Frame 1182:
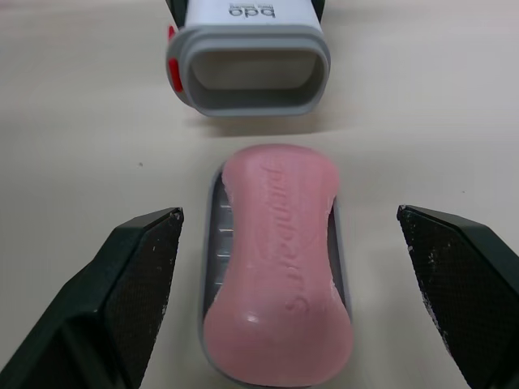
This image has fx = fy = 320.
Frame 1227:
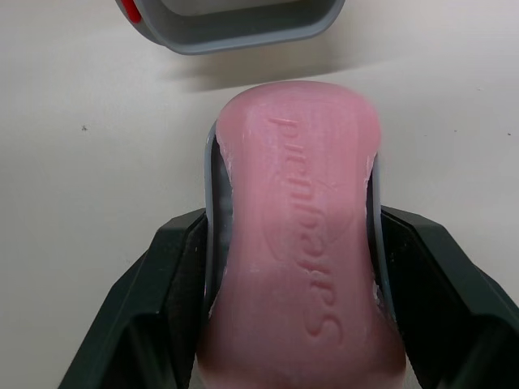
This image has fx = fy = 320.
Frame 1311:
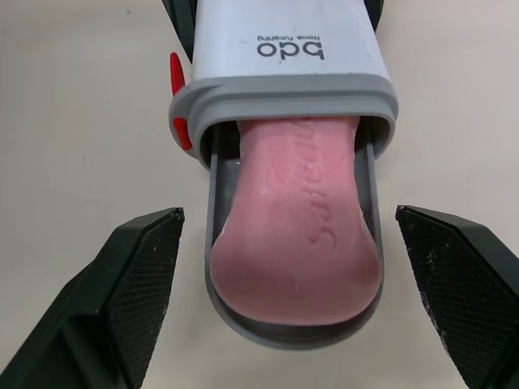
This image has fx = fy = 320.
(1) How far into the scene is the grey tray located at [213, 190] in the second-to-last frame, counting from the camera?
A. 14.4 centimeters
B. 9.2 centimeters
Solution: B
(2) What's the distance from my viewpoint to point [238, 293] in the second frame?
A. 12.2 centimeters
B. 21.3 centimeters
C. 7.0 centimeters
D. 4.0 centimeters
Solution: C
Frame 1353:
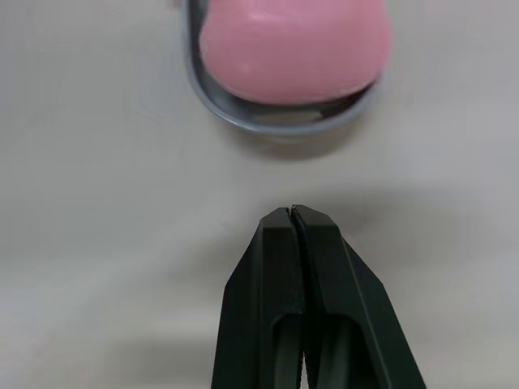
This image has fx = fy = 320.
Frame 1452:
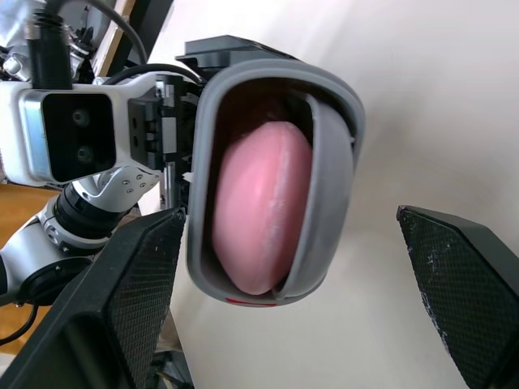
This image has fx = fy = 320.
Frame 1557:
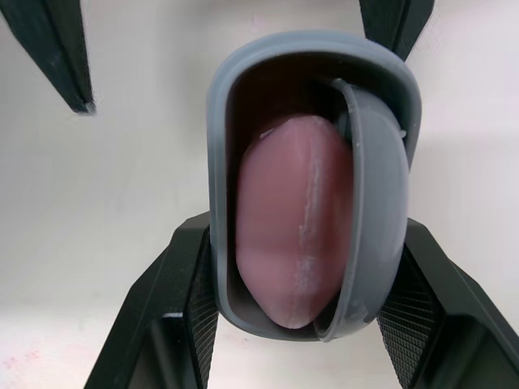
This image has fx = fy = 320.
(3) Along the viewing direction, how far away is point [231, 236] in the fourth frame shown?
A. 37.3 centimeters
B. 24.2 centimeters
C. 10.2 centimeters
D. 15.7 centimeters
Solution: C
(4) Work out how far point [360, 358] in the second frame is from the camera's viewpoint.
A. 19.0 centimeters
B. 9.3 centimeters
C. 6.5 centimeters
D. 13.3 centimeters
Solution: C
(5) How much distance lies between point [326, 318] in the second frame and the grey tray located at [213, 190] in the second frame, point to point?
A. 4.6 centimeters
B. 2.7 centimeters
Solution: A
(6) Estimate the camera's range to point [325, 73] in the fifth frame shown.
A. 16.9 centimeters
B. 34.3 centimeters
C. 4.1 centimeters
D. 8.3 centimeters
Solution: D
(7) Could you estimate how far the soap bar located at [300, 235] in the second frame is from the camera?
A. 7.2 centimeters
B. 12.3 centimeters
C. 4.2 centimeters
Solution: A
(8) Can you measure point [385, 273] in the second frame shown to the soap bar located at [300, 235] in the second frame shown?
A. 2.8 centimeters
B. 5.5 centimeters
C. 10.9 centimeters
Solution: A
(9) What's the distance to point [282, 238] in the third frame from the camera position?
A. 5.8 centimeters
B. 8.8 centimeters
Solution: B
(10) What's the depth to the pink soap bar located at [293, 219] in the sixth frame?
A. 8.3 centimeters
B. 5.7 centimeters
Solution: B
